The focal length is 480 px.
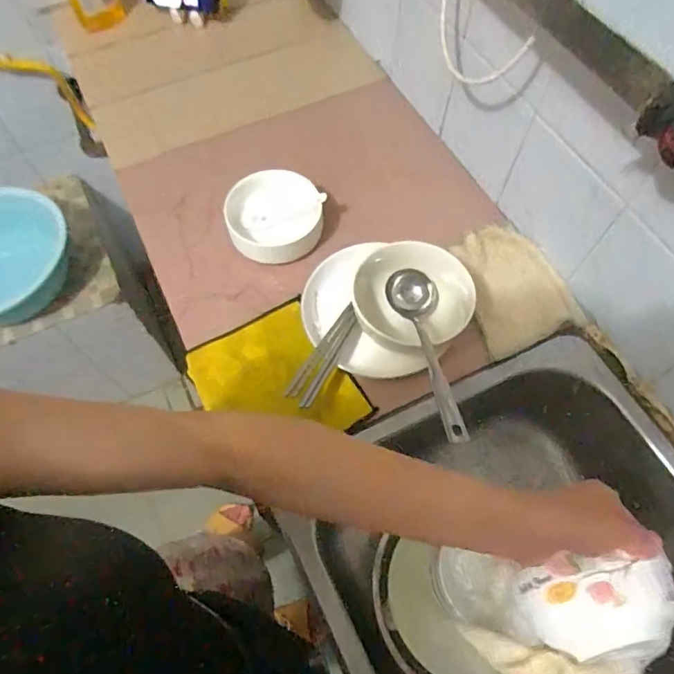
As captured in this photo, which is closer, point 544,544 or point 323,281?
point 544,544

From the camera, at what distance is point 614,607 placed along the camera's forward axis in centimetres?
32.4

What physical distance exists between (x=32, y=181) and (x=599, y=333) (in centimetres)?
117.1

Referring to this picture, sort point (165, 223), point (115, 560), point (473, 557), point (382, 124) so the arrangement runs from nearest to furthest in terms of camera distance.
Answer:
point (115, 560)
point (473, 557)
point (165, 223)
point (382, 124)

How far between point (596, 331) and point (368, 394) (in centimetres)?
28.8

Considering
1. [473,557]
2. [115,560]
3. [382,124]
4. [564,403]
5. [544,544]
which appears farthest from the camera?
[382,124]

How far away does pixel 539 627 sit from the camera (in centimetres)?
35.3

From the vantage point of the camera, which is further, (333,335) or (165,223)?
(165,223)

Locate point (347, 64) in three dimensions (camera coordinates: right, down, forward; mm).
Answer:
(15, -442, 799)

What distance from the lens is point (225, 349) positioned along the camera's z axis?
575 millimetres

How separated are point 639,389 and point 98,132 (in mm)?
988

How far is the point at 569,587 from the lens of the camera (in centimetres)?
33.7

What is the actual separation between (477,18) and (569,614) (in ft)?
2.006

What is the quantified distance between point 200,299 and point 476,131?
16.62 inches

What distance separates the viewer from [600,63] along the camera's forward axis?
1.312 feet

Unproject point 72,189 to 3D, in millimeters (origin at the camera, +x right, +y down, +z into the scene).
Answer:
(-620, -344, 1119)

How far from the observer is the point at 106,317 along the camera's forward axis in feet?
3.284

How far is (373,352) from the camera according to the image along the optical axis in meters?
0.574

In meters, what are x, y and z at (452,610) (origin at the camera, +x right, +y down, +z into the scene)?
(0.118, 0.282, 0.490)

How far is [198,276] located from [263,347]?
0.479 ft

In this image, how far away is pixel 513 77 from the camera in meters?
0.556

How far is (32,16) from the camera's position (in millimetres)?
849

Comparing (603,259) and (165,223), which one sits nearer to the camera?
(603,259)
